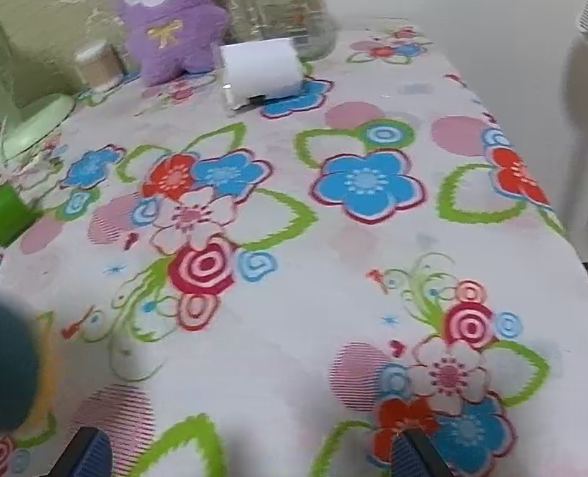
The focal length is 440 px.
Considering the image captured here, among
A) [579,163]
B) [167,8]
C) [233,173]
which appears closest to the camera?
[233,173]

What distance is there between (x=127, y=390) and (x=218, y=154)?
225 millimetres

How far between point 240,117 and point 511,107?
517mm

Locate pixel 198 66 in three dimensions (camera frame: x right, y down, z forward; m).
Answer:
(-0.118, -0.228, 0.537)

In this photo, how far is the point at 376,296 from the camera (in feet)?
0.78

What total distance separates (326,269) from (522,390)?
129 mm

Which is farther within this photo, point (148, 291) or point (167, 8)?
point (167, 8)

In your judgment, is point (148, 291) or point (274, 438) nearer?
point (274, 438)

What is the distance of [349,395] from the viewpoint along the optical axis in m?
0.20

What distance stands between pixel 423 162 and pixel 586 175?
67.9 centimetres

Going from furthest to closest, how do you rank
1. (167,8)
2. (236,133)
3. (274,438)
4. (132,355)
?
(167,8), (236,133), (132,355), (274,438)

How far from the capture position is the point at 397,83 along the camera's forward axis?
16.53 inches

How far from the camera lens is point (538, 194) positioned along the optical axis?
0.28 m

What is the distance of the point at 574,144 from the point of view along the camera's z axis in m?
0.72

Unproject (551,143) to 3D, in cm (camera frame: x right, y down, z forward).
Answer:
(48.5, -19.9, 72.3)

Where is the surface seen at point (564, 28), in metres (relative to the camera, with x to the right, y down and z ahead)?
(0.448, -0.367, 0.571)

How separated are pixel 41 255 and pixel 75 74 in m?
0.44

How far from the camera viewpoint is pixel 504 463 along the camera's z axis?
159mm

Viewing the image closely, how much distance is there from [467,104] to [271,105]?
7.40 inches

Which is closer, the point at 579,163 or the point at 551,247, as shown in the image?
the point at 551,247

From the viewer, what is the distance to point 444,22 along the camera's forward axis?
23.40 inches

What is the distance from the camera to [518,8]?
22.16 inches

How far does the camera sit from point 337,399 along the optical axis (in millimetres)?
198
